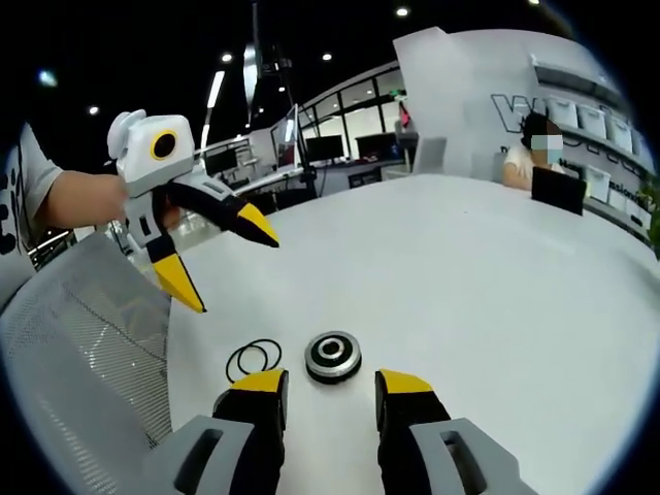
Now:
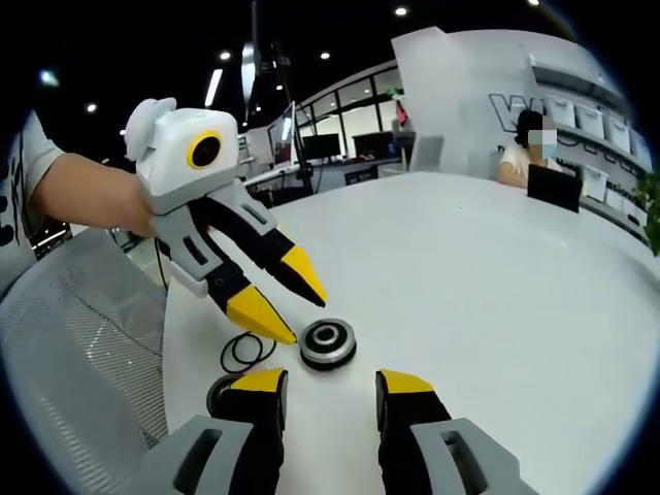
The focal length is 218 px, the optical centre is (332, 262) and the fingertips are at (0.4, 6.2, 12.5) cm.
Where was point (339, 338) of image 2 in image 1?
[345, 352]
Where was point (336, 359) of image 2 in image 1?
[342, 373]
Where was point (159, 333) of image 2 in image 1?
[162, 337]
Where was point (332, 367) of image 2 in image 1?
[337, 381]
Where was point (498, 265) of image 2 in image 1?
[503, 272]
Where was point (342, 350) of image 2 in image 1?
[348, 364]
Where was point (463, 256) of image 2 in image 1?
[468, 263]
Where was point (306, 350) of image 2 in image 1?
[312, 363]
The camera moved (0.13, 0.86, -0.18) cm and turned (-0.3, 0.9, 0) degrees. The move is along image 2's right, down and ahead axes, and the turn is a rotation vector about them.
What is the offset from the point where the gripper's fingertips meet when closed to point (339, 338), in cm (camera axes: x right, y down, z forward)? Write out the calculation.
In image 1: (345, 352)
Lens distortion: too large to triangulate
Estimated depth ≈ 15.1 cm
Right of the camera ≈ 0.6 cm
Down from the camera ≈ 5.5 cm
Offset = (right, down, depth) - fingertips = (0.6, 5.5, 15.1) - (0.4, 6.2, 12.5) = (0.2, -0.7, 2.6) cm
Between the fingers? no
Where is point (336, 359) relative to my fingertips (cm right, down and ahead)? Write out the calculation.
In image 1: (342, 373)
Lens distortion: too large to triangulate
Estimated depth ≈ 14.0 cm
Right of the camera ≈ 0.3 cm
Down from the camera ≈ 6.7 cm
Offset = (right, down, depth) - fingertips = (0.3, 6.7, 14.0) - (0.4, 6.2, 12.5) = (-0.1, 0.5, 1.5) cm
Between the fingers? maybe
